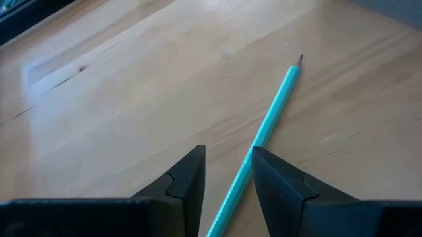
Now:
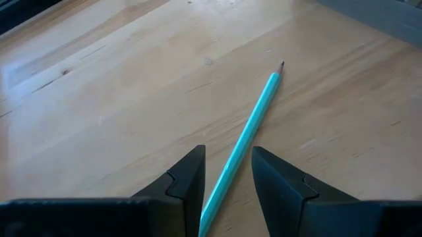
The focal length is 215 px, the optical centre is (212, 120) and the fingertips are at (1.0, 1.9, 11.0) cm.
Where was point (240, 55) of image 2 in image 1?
[257, 49]
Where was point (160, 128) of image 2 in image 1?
[176, 123]
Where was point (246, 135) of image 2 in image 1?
[264, 129]
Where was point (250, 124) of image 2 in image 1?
[269, 119]
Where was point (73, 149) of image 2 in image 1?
[90, 145]
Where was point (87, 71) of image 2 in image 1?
[103, 68]
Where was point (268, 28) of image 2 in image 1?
[286, 20]
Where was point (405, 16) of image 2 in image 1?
out of view
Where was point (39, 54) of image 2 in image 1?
[56, 52]
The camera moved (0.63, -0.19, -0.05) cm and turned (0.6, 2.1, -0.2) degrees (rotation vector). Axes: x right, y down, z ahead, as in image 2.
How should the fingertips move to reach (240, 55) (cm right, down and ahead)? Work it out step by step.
In image 1: (257, 49)
Lens distortion: small
With the camera's turn undone = (257, 49) rotated by (-0.6, -2.1, 0.2) degrees = (249, 52)
Shift in x = 249 - 240 = 9 px, too small to triangulate
Depth ~ 15.9 cm
Right of the camera = (x - centre x) * depth / focal length = (240 - 212) * 15.9 / 215 = 2.1 cm
Down from the camera = (y - centre y) * depth / focal length = (55 - 120) * 15.9 / 215 = -4.8 cm
From the fingertips = (right, down, depth) - fingertips = (2.1, -4.8, 15.9) - (1.0, 1.9, 11.0) = (1.1, -6.7, 4.9) cm
Between the fingers? no
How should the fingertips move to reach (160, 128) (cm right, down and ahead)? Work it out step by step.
In image 1: (176, 123)
Lens distortion: small
With the camera's turn undone = (176, 123) rotated by (-0.6, -2.1, 0.2) degrees = (168, 125)
Shift in x = 168 - 160 = 8 px, too small to triangulate
Depth ~ 15.3 cm
Right of the camera = (x - centre x) * depth / focal length = (160 - 212) * 15.3 / 215 = -3.7 cm
Down from the camera = (y - centre y) * depth / focal length = (128 - 120) * 15.3 / 215 = 0.6 cm
From the fingertips = (right, down, depth) - fingertips = (-3.7, 0.6, 15.3) - (1.0, 1.9, 11.0) = (-4.7, -1.3, 4.3) cm
Between the fingers? no
